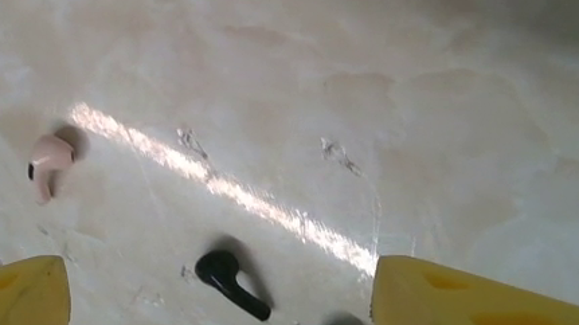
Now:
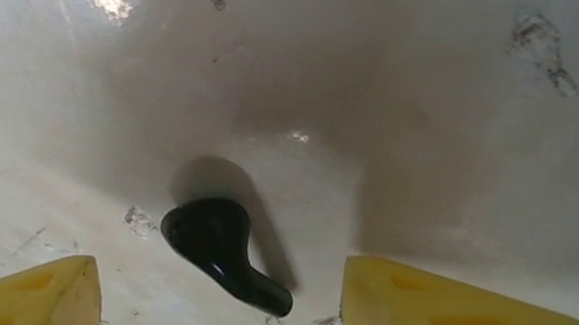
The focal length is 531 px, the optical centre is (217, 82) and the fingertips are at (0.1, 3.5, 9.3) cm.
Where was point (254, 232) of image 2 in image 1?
[244, 272]
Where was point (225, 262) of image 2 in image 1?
[224, 283]
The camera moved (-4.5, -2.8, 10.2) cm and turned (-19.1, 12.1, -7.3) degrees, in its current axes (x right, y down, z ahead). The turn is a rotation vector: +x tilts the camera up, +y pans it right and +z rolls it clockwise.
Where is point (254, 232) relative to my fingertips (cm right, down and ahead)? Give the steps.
In image 1: (244, 272)
Lens distortion: small
Corrected for the turn = (244, 272) rotated by (19.1, -12.1, 7.3) degrees = (120, 83)
Disparity in y = 83 − 232 = -149 px
Pixels from centre = 83 − 82 = 1 px
Depth = (focal length × move down − pixels from centre × move ahead) / disparity = (531 × (-2.8) − 1 × 10.2) / (-149) = (-1486.8 − 10.2) / (-149) = -1497 / (-149) = 10.0 cm
Right of the camera = (x − centre x) × depth / focal length = (254 − 217) × 10.0 / 531 = 0.7 cm
Down from the camera = (y − centre y) × depth / focal length = (232 − 82) × 10.0 / 531 = 2.8 cm
From the fingertips = (right, down, depth) − fingertips = (0.7, 2.8, 10.0) − (0.1, 3.5, 9.3) = (0.6, -0.7, 0.7) cm
Between the fingers? maybe
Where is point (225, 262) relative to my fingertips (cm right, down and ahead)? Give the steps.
In image 1: (224, 283)
Lens distortion: small
Corrected for the turn = (224, 283) rotated by (19.1, -12.1, 7.3) degrees = (99, 92)
Disparity in y = 92 − 262 = -170 px
Pixels from centre = 92 − 82 = 10 px
Depth = (focal length × move down − pixels from centre × move ahead) / disparity = (531 × (-2.8) − 10 × 10.2) / (-170) = (-1486.8 − 102) / (-170) = -1588.8 / (-170) = 9.3 cm
Right of the camera = (x − centre x) × depth / focal length = (225 − 217) × 9.3 / 531 = 0.1 cm
Down from the camera = (y − centre y) × depth / focal length = (262 − 82) × 9.3 / 531 = 3.2 cm
From the fingertips = (right, down, depth) − fingertips = (0.1, 3.2, 9.3) − (0.1, 3.5, 9.3) = (0.0, -0.3, 0.0) cm
Between the fingers? yes
